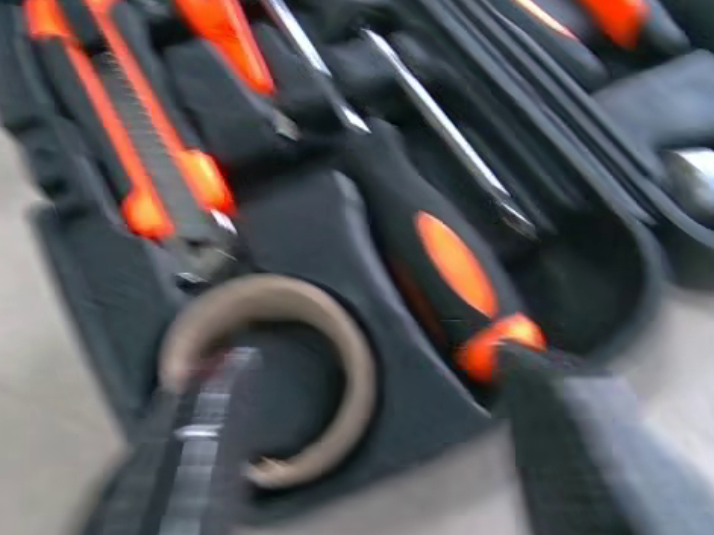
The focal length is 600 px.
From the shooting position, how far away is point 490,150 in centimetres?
17.8

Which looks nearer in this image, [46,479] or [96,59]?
[46,479]

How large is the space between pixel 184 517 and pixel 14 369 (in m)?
0.123

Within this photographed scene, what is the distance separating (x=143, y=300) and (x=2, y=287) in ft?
0.181

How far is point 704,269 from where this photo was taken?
0.554 feet

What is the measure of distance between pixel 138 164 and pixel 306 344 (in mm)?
75

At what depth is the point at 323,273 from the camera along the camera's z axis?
157 mm

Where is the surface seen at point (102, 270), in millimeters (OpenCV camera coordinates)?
(-67, 1, 154)

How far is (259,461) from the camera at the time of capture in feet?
0.435

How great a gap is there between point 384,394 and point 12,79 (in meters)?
0.157

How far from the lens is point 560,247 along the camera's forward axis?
6.51 inches

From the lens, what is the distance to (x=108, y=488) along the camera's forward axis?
64mm

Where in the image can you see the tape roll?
[278, 373]

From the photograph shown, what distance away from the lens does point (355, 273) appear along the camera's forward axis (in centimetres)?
15.6

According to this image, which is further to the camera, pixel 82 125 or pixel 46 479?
pixel 82 125

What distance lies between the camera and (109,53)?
7.77 inches

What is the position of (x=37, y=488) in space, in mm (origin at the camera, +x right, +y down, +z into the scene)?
(-80, 56, 142)

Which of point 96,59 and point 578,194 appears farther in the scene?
point 96,59
